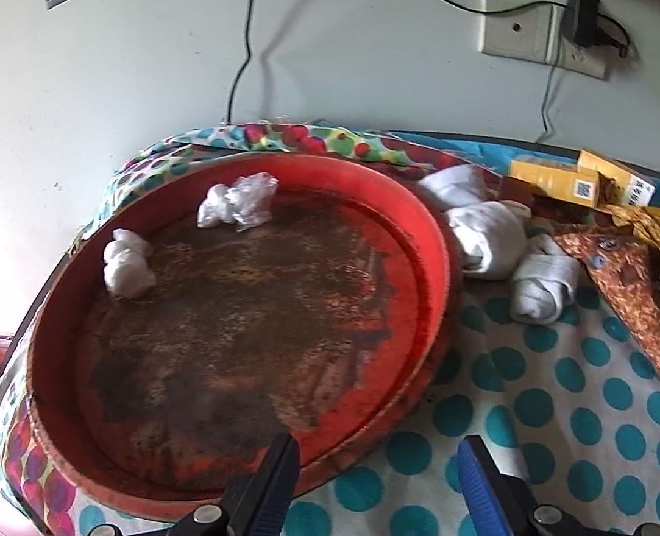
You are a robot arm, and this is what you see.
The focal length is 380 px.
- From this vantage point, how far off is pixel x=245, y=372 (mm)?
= 223
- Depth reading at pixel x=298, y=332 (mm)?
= 242
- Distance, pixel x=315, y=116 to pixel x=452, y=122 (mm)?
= 180
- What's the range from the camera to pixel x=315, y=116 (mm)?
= 482
